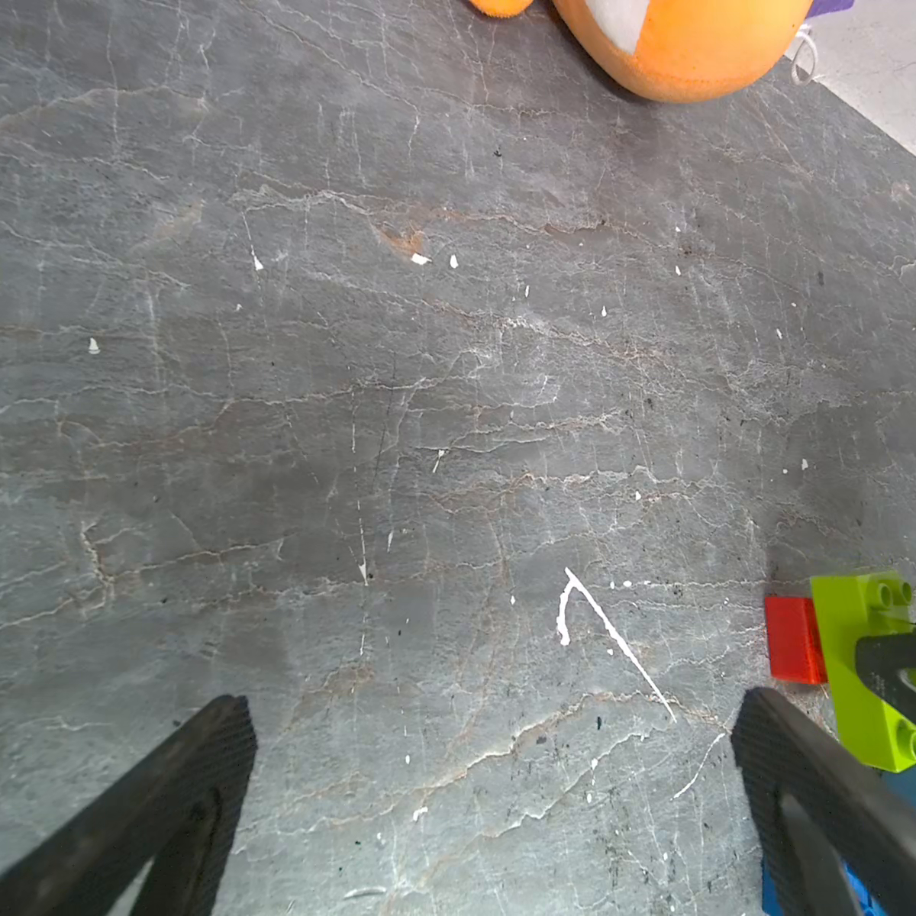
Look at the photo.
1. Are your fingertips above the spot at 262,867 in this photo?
yep
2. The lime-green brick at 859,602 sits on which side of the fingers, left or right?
right
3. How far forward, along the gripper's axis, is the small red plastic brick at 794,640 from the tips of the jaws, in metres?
0.093 metres
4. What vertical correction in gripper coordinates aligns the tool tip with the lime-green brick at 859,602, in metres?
down by 0.051 metres
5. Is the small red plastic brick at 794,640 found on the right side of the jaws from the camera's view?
yep
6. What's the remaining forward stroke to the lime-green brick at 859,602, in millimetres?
84 millimetres
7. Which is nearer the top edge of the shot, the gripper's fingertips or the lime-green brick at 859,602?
the lime-green brick at 859,602
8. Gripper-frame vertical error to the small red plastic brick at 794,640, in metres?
down by 0.080 metres
